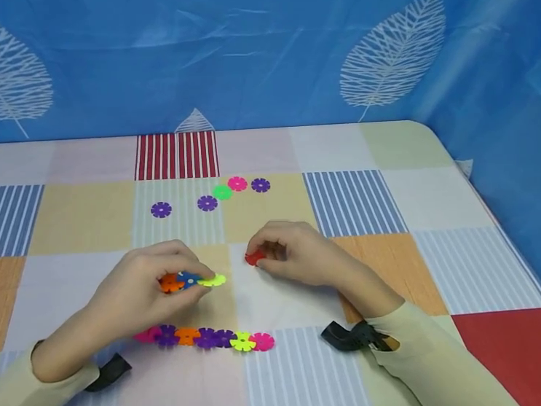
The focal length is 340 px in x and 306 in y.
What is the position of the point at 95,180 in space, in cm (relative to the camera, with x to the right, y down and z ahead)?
(-29.1, -4.3, 53.7)

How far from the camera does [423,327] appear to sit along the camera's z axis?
403mm

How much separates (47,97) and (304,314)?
527 millimetres

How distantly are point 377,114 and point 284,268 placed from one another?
17.16 inches

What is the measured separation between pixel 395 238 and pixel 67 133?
586 millimetres

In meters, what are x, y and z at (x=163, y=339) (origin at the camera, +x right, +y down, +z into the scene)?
(-0.129, 0.185, 0.399)

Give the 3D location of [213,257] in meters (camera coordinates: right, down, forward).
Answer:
(-0.084, 0.089, 0.496)

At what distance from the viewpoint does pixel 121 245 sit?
0.482 m

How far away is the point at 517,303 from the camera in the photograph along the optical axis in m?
0.531

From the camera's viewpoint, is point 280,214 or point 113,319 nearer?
point 113,319

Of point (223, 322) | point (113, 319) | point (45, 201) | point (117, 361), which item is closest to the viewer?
point (113, 319)

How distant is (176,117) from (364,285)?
1.407 feet

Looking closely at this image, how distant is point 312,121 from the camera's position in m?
0.689

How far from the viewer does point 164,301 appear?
324mm

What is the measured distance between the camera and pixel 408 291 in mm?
514

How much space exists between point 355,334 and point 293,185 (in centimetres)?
27.7

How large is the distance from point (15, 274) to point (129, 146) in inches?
11.61

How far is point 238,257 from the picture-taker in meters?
0.502

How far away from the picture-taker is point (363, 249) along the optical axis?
54.8 cm

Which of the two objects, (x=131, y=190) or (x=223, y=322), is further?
(x=131, y=190)

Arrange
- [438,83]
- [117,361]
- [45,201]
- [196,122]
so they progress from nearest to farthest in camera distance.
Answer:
[117,361] → [45,201] → [196,122] → [438,83]

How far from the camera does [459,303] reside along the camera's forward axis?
1.696 ft
